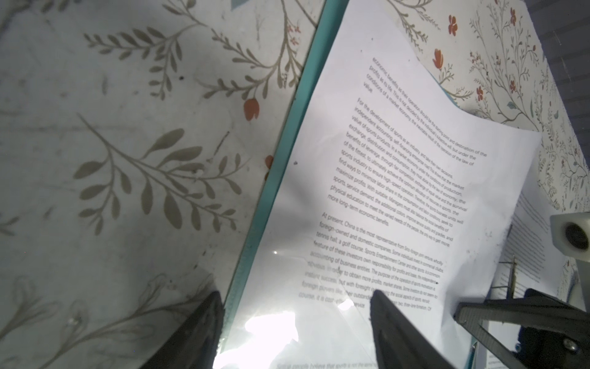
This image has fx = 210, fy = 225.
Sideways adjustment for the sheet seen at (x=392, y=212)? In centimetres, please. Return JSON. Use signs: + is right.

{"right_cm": 7.3}

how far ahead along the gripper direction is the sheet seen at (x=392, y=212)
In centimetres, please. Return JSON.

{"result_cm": 6.5}

